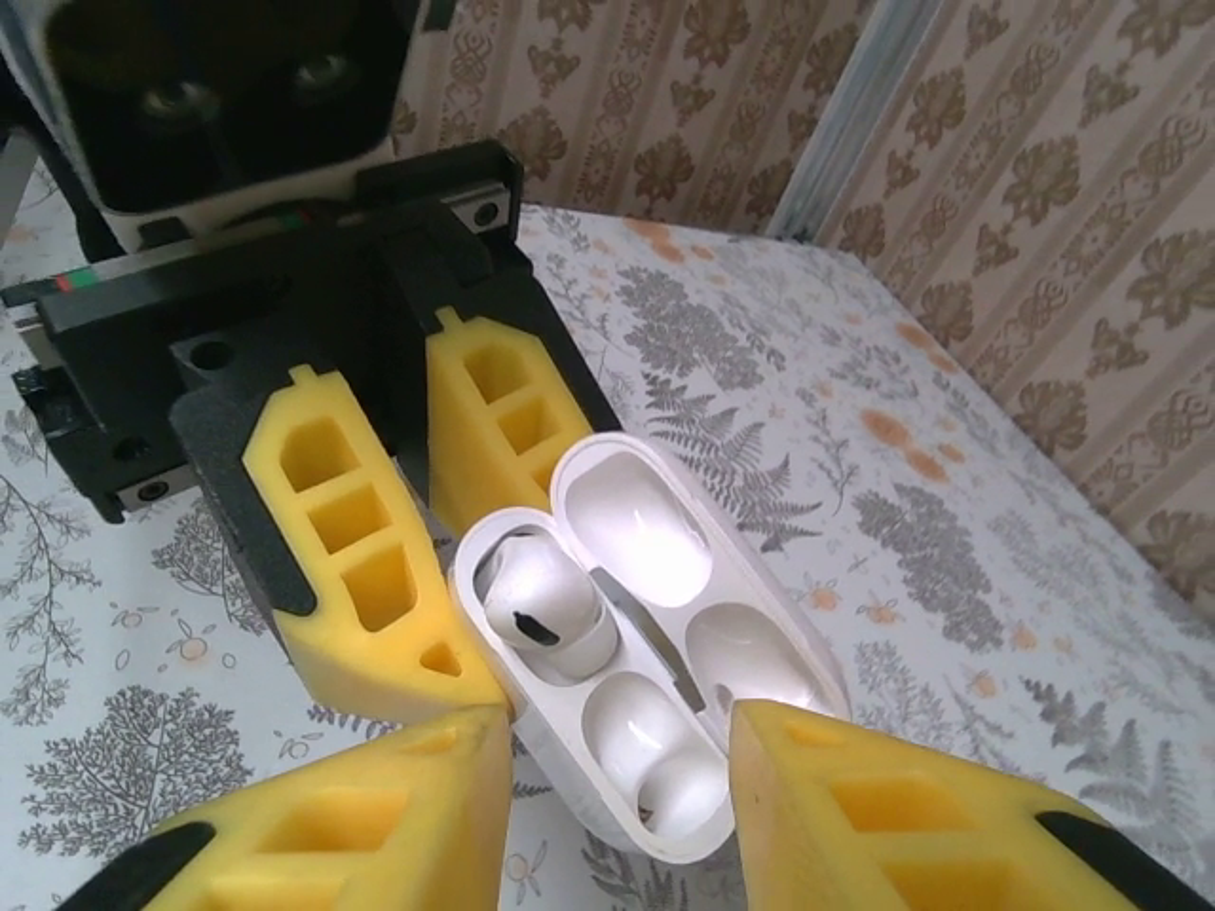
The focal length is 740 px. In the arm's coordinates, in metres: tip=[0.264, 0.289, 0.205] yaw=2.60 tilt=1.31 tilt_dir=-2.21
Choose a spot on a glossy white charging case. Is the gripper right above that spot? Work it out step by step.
Glossy white charging case: at (750, 665)
Where the gripper would land: (581, 798)
Gap right in the image ≈ 0.021 m
Gap up in the image ≈ 0.015 m
Image right, in the arm's axes = (cos(yaw), sin(yaw)) = (cos(2.60), sin(2.60)) = (-0.857, 0.516)
Image up, in the arm's axes = (-sin(yaw), cos(yaw)) = (-0.516, -0.857)
Move = gap right * image right + gap up * image up = 0.021 * (-0.857, 0.516) + 0.015 * (-0.516, -0.857) = (-0.026, -0.002) m
Target = tip + move = (0.264, 0.289) + (-0.026, -0.002) = (0.238, 0.287) m
Distance to move = sqrt((-0.026)^2 + (-0.002)^2) = 0.026 m
Lined up (within 0.02 m)? 0.026 >= 0.02, so no
